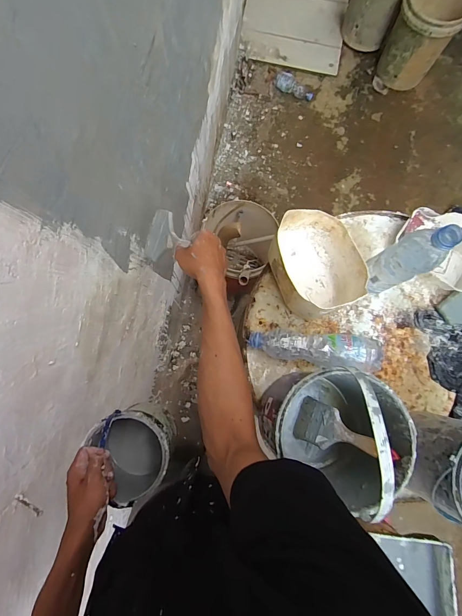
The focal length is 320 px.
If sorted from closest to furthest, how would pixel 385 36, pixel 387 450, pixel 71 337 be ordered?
pixel 387 450, pixel 71 337, pixel 385 36

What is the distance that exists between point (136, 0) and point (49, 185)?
382 millimetres

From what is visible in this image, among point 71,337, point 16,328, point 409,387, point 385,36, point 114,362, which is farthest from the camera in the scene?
point 385,36

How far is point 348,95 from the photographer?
6.352 ft

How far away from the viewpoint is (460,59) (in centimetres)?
205.0

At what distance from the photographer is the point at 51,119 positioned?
354 millimetres

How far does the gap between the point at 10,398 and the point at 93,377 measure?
0.795 feet

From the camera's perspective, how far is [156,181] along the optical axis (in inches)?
30.53

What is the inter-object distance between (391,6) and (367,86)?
1.174ft

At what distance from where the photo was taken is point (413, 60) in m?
1.79

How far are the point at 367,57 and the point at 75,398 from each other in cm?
250.9

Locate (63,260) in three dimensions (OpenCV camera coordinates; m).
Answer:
(-0.230, -0.064, 0.429)

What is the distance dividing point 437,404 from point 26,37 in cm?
83.1

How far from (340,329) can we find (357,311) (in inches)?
2.06

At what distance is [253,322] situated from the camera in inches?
25.46

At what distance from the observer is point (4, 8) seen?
27.1cm

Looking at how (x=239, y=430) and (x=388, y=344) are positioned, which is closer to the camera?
(x=239, y=430)

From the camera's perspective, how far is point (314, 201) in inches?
69.43

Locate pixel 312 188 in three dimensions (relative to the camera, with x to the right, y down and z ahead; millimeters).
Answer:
(454, -669, 1785)

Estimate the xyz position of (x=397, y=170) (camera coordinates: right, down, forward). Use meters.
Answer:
(0.948, -0.780, 1.827)

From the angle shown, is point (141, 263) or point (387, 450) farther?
point (141, 263)

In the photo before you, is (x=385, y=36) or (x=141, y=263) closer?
(x=141, y=263)

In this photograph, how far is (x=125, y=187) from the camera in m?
0.60
